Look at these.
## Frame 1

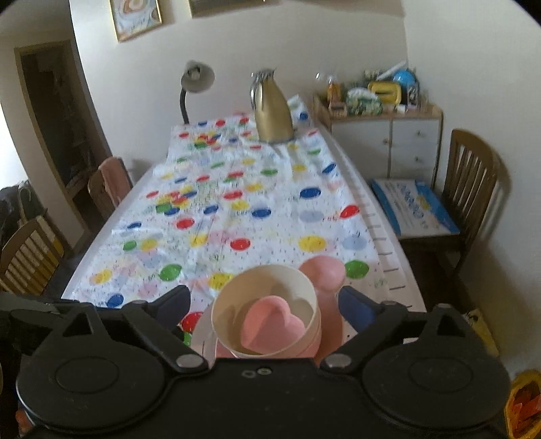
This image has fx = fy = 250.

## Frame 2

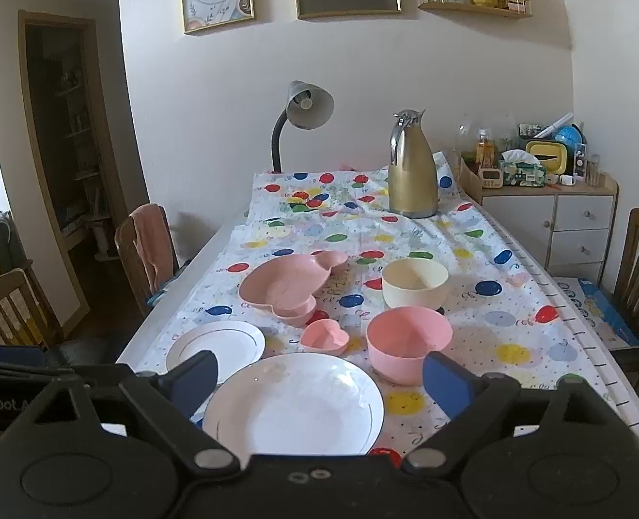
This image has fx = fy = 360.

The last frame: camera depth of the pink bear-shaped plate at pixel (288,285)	0.698 m
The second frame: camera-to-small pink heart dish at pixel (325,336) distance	0.539 m
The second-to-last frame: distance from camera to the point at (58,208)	1.754 m
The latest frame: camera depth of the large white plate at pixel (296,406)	0.417 m
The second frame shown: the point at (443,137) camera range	1.290 m
